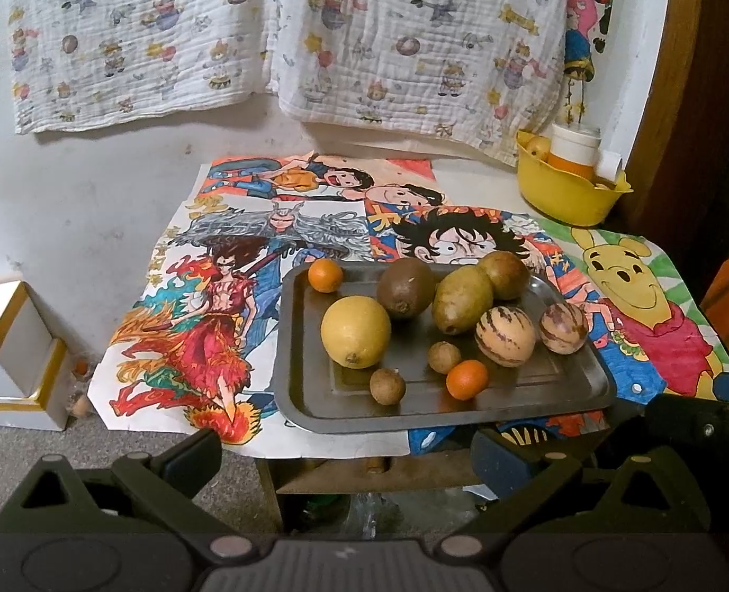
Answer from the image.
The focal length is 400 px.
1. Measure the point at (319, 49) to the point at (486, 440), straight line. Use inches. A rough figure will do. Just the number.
22
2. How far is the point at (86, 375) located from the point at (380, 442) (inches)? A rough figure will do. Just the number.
40
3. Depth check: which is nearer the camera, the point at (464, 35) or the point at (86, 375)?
point at (464, 35)
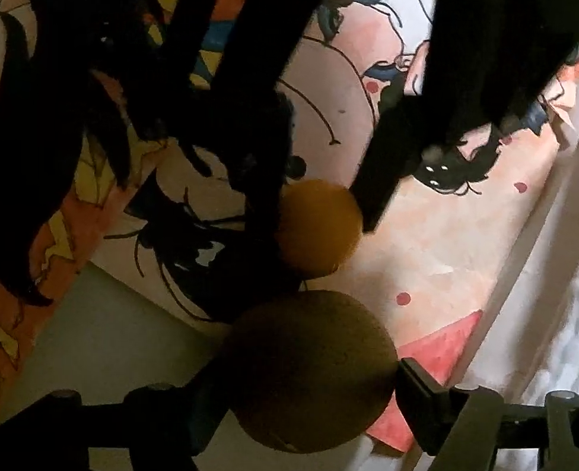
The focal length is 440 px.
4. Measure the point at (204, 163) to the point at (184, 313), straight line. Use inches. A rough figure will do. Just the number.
2
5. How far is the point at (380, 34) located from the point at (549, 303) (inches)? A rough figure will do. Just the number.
6
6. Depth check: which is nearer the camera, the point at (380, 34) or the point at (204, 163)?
point at (204, 163)
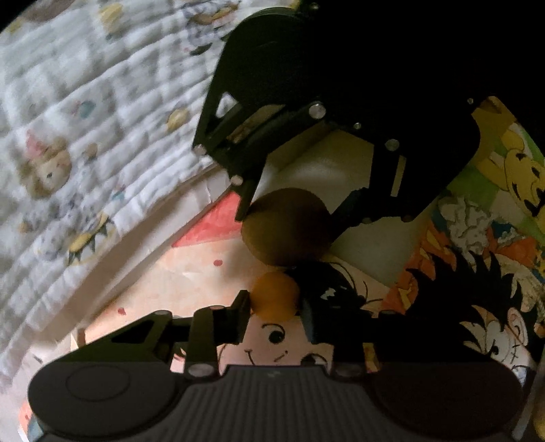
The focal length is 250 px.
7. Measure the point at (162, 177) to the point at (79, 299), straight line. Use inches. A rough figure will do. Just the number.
4
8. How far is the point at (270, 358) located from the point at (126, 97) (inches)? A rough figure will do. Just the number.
7
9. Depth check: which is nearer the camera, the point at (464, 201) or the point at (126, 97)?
point at (126, 97)
